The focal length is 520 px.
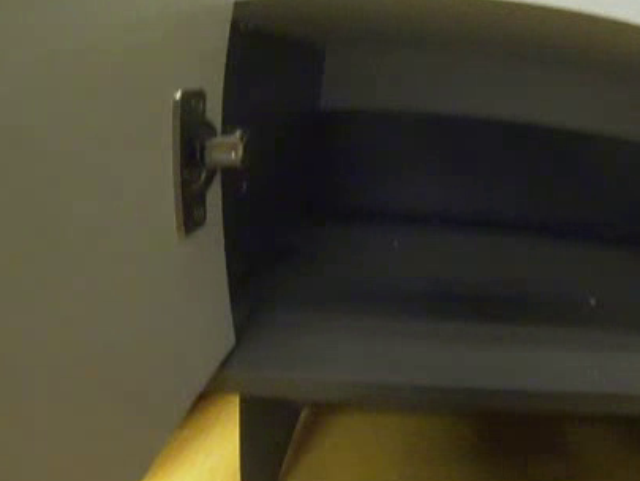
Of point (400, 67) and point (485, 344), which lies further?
point (400, 67)

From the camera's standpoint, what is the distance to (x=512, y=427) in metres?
0.30

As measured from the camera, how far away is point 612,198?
1.241 ft

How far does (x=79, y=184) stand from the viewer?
0.390 ft

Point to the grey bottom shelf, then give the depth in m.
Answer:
(572, 358), 0.198 m

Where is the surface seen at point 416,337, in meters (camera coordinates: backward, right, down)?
(-0.224, 0.044, 0.050)

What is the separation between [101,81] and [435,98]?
31.2 centimetres

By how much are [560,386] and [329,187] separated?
0.29m

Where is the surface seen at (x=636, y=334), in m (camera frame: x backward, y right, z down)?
(-0.217, 0.160, 0.049)

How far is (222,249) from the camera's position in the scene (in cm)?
20.7

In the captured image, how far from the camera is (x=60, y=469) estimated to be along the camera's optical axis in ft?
0.34

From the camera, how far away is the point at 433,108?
0.39m

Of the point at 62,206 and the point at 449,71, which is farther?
the point at 449,71

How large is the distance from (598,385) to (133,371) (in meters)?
0.18

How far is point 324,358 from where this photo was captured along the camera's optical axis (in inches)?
8.25

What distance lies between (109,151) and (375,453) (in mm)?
263

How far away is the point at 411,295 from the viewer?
0.27 m

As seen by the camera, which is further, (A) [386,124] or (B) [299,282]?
(A) [386,124]
